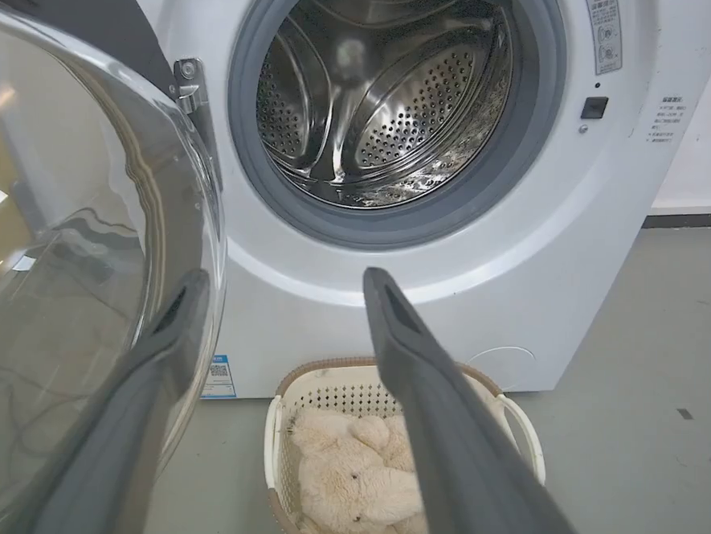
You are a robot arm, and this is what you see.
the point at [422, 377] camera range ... 7.0cm
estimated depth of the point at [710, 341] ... 85.4cm
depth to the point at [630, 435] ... 68.1cm
